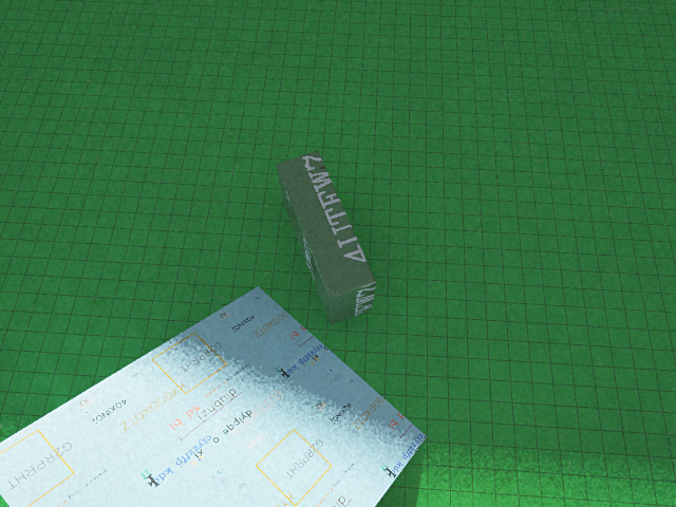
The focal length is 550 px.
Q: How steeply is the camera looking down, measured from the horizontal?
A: 65°.
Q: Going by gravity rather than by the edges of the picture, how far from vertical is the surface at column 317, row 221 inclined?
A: 90°.
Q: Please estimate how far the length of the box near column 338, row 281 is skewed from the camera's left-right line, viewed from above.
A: 69°.
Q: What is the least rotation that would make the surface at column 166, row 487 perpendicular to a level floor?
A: 60°.
